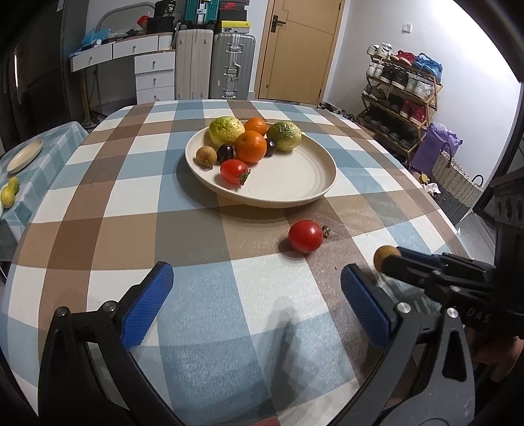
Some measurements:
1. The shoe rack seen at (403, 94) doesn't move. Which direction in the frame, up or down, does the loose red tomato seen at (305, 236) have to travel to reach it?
up
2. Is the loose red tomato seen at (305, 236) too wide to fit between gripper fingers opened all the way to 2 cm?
yes
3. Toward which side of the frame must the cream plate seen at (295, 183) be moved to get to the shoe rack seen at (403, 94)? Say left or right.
right
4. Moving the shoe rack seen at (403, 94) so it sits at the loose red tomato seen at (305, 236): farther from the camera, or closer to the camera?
closer
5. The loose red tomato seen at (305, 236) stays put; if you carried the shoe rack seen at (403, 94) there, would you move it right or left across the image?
left
